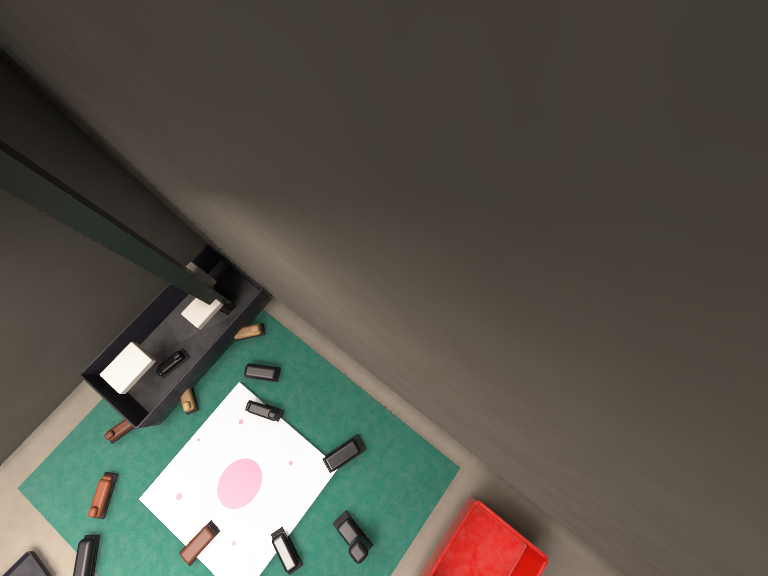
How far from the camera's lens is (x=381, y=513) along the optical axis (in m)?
1.987

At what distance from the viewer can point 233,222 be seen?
2.309ft

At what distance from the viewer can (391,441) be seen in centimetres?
208.9

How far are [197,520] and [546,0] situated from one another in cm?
248.1

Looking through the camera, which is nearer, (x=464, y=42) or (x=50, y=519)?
(x=464, y=42)

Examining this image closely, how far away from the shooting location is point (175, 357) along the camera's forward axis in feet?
7.022

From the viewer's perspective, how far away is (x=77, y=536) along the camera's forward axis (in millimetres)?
1948

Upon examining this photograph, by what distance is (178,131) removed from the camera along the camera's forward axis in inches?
15.51

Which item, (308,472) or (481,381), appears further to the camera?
(308,472)

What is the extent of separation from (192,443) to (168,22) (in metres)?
2.310

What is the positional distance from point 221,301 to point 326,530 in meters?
1.350

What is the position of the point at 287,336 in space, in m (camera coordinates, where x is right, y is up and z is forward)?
(-0.579, -0.291, 2.255)

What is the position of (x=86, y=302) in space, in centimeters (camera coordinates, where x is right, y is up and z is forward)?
(-147.3, -7.2, 186.0)

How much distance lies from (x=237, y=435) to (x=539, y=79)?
7.629ft

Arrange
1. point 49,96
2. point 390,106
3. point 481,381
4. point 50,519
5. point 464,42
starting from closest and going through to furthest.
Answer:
point 464,42 < point 390,106 < point 481,381 < point 49,96 < point 50,519

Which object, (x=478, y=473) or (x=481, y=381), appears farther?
(x=478, y=473)

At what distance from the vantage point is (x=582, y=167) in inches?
4.17

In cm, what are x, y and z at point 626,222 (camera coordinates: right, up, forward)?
(7.2, 1.9, 11.1)

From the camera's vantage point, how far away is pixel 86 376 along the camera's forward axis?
1998 millimetres

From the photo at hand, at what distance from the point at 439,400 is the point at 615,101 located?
86.4cm

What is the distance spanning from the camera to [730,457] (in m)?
0.187

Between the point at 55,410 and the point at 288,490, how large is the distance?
141.9cm

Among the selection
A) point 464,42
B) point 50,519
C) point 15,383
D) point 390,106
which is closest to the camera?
point 464,42
